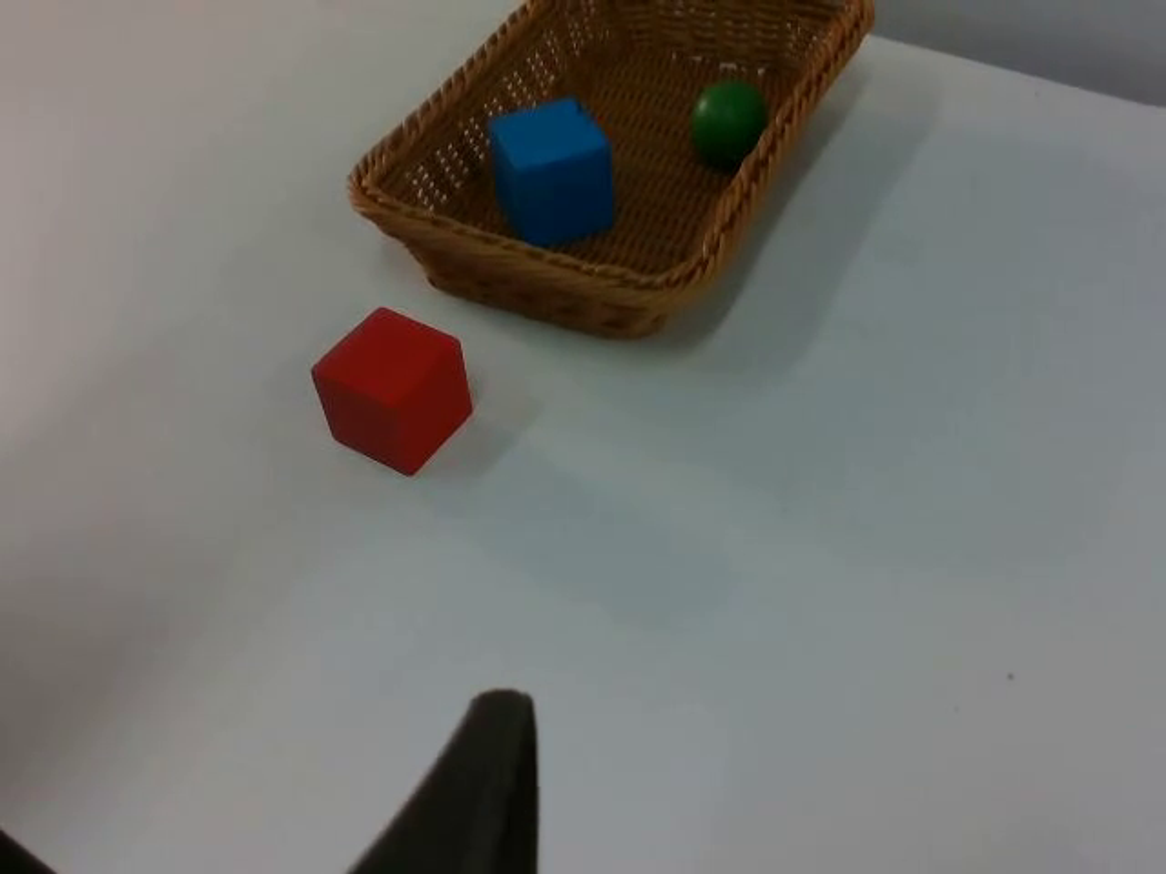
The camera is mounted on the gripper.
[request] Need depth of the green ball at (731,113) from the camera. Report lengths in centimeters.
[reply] 59.6 cm.
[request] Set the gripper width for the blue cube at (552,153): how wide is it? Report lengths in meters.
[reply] 0.061 m.
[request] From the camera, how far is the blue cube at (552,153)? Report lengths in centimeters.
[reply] 54.6 cm.
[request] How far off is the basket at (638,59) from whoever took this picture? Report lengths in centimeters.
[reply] 70.2 cm.
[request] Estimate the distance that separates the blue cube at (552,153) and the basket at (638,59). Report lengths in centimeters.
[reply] 19.3 cm.
